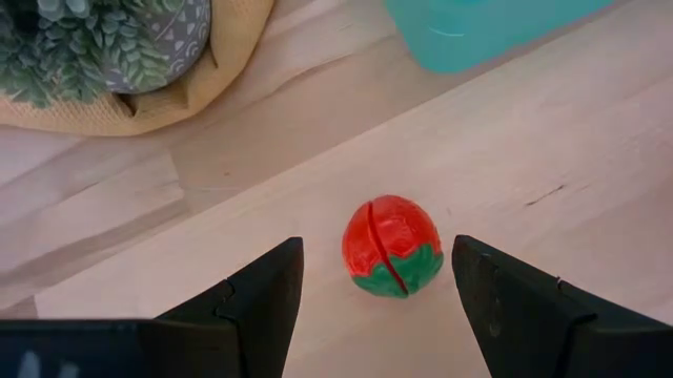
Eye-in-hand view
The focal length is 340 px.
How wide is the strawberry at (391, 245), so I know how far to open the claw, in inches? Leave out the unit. 1.7
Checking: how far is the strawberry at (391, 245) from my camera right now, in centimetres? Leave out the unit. 14.3
